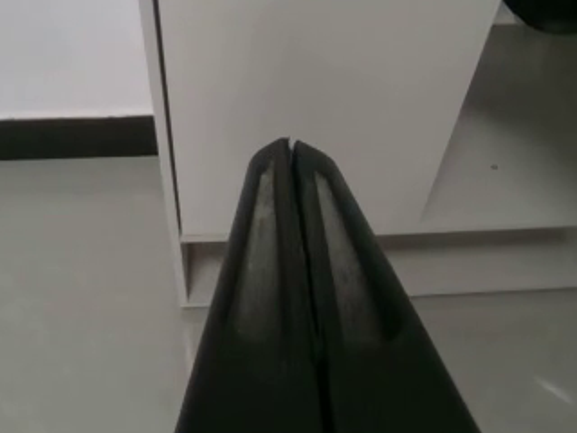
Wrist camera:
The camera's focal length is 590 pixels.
depth of the surface at (374,128) ... 49.0 cm
the surface at (190,71) depth (from camera) ... 41.4 cm
the surface at (130,278) depth estimate ... 70.5 cm
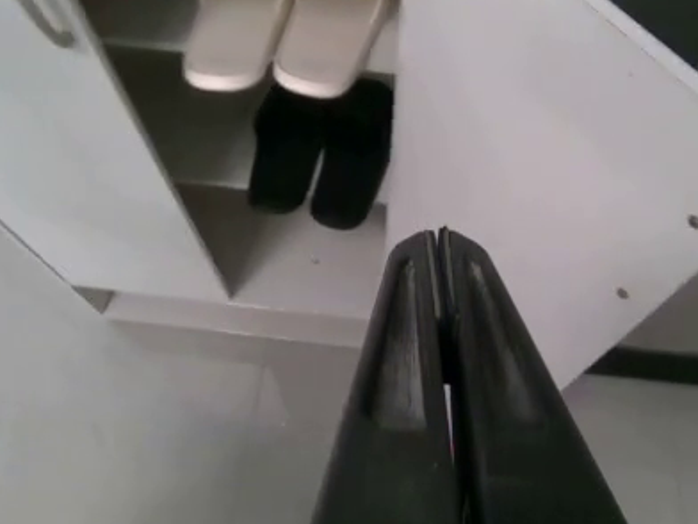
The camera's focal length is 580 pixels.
depth of the surface at (155,505) ... 90.5 cm
the surface at (269,111) depth (from camera) ... 78.0 cm
the surface at (266,387) depth estimate ... 98.0 cm
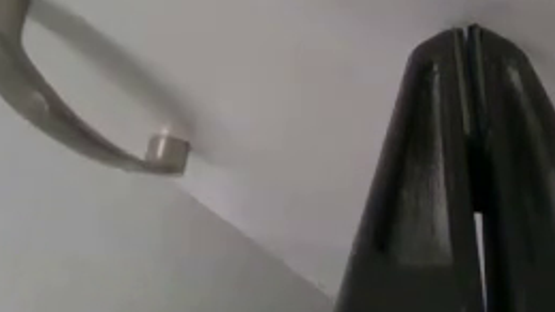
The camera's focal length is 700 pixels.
depth of the surface at (470,48) ... 14.5 cm
the surface at (11,251) depth (from camera) ... 91.3 cm
the surface at (13,287) depth estimate ... 89.9 cm
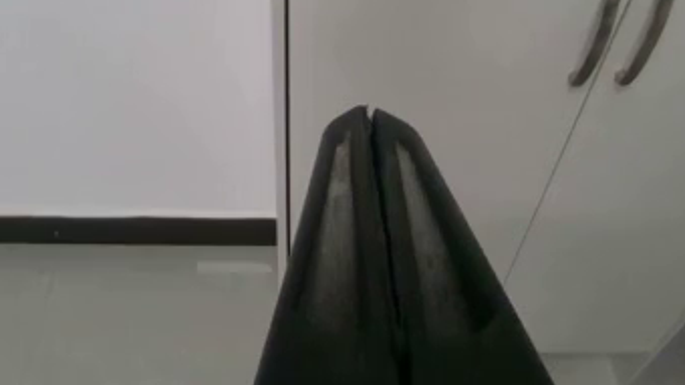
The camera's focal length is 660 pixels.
depth of the surface at (452,123) ... 54.1 cm
the cabinet located at (480,91) depth (from camera) ... 51.5 cm
the surface at (254,337) depth estimate ... 101.5 cm
